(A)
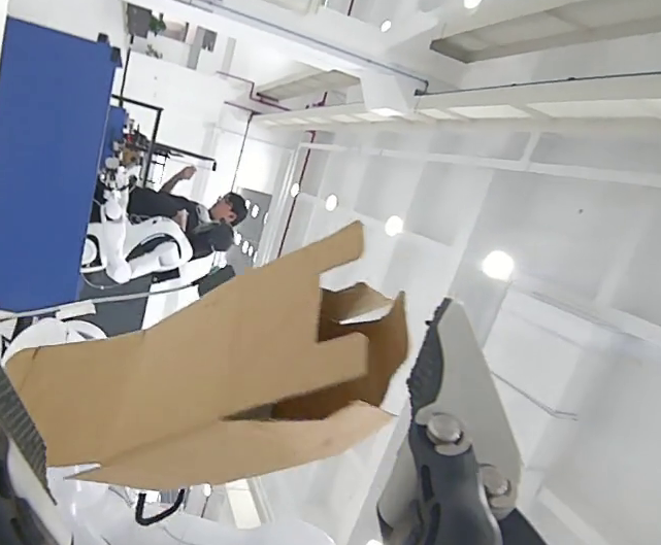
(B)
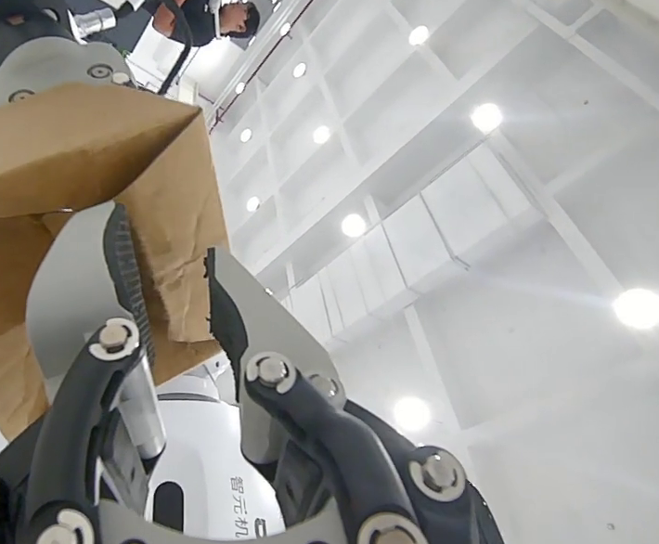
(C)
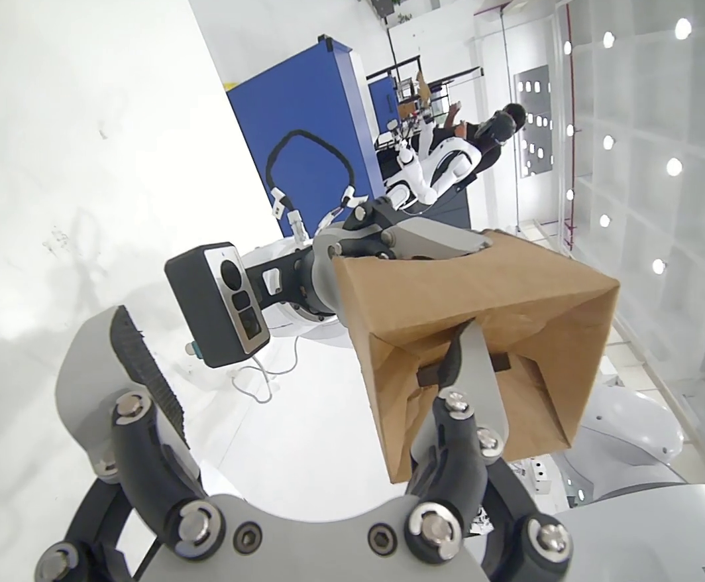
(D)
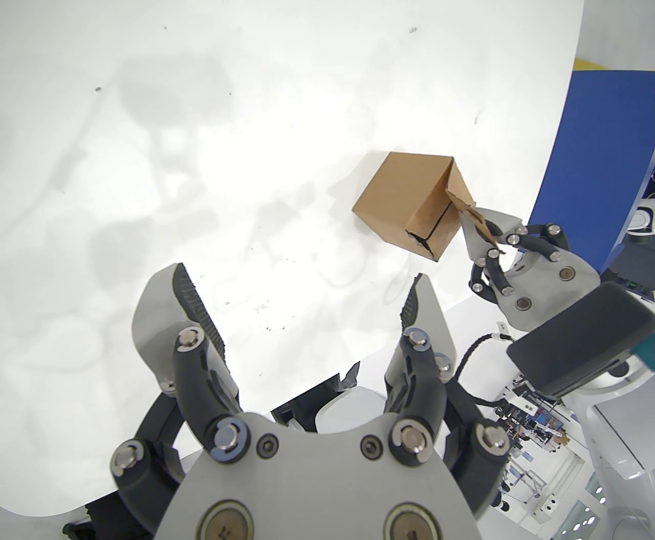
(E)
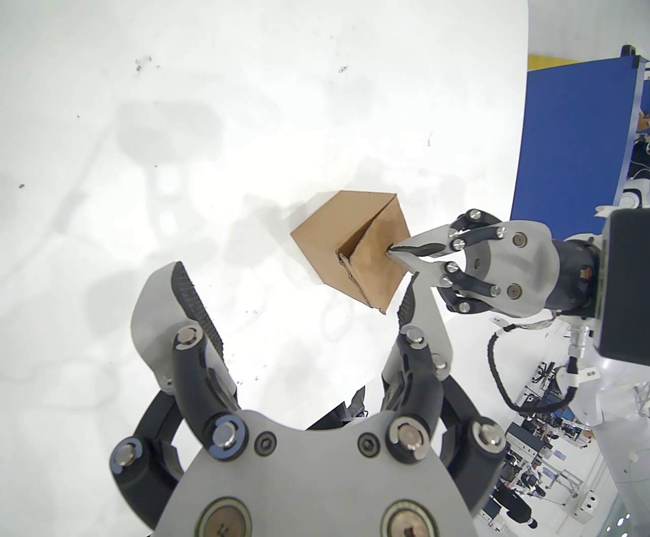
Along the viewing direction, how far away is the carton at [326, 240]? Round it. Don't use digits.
Twenty-two centimetres

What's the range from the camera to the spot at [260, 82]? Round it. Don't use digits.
Twenty centimetres

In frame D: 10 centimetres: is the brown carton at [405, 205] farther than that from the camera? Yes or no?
Yes

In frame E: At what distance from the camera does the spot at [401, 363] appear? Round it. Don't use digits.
Nine centimetres

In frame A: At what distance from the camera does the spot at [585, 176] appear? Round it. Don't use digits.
Five hundred six centimetres

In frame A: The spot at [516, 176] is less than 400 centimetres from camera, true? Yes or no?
No

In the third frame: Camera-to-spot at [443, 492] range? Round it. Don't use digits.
Seven centimetres

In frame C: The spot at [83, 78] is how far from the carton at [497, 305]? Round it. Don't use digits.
Forty-four centimetres

